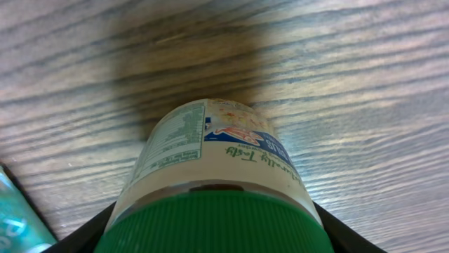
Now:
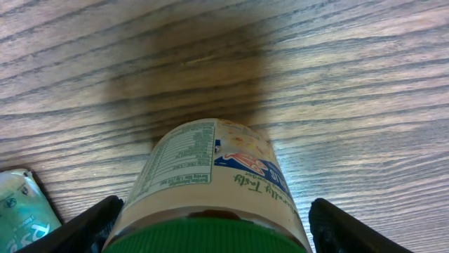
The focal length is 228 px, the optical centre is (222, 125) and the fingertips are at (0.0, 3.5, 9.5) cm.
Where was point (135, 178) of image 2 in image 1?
[112, 167]
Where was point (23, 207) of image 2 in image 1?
out of view
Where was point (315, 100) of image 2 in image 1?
[292, 78]
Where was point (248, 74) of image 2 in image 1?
[221, 52]
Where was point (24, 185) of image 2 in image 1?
out of view
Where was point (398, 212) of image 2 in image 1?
[381, 190]
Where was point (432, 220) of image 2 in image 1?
[414, 196]
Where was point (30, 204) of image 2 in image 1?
[1, 198]
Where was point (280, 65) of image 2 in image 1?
[254, 41]
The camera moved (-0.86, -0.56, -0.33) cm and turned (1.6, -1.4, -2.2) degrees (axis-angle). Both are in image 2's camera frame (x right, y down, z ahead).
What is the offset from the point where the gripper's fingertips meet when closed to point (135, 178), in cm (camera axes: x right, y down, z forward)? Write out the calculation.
Same point in image 1: (112, 167)
Lens distortion: small
With the camera's turn undone = (112, 167) rotated by (-1.6, 1.4, 2.2) degrees = (117, 169)
Disparity in x = 117 - 135 = -18 px
Pixels from centre = 117 - 222 = -105 px
Depth = (focal length × move right - pixels from centre × move ahead) / disparity = (228 × (-0.86) - (-105) × (-0.33)) / (-18) = (-196.08 - 34.65) / (-18) = -230.73 / (-18) = 12.8 cm
Right of the camera = (x - centre x) × depth / focal length = (135 - 222) × 12.8 / 228 = -4.9 cm
Down from the camera = (y - centre y) × depth / focal length = (178 - 125) × 12.8 / 228 = 3.0 cm
Offset = (right, down, depth) - fingertips = (-4.9, 3.0, 12.8) - (0.0, 3.5, 9.5) = (-4.9, -0.5, 3.3) cm
Between the fingers? no
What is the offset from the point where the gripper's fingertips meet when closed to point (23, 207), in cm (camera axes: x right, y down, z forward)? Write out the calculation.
Same point in image 1: out of view, so can't triangulate
Depth by eye ≈ 11.4 cm
Right of the camera ≈ -10.1 cm
Down from the camera ≈ 4.1 cm
Offset = (right, down, depth) - fingertips = (-10.1, 4.1, 11.4) - (0.0, 3.5, 9.5) = (-10.1, 0.6, 1.9) cm
Between the fingers? no
